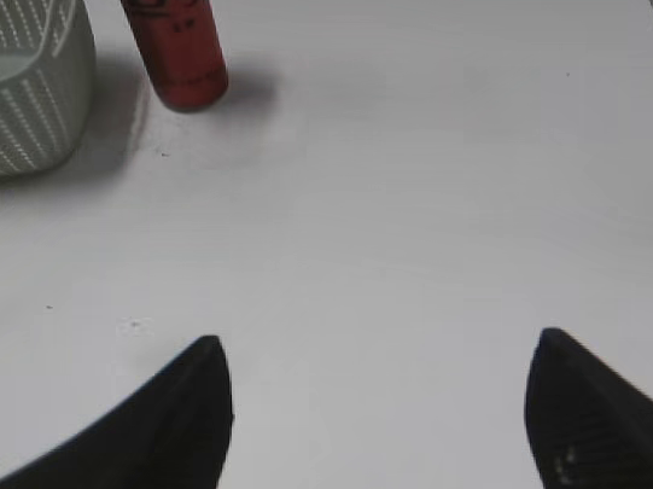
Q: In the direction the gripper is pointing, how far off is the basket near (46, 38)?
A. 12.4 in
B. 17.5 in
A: A. 12.4 in
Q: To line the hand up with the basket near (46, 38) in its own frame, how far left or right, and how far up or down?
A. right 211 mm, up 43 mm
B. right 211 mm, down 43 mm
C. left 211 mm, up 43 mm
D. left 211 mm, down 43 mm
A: C. left 211 mm, up 43 mm
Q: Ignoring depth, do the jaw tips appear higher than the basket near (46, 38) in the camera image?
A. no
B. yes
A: A. no
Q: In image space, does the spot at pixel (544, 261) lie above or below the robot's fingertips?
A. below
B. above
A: B. above
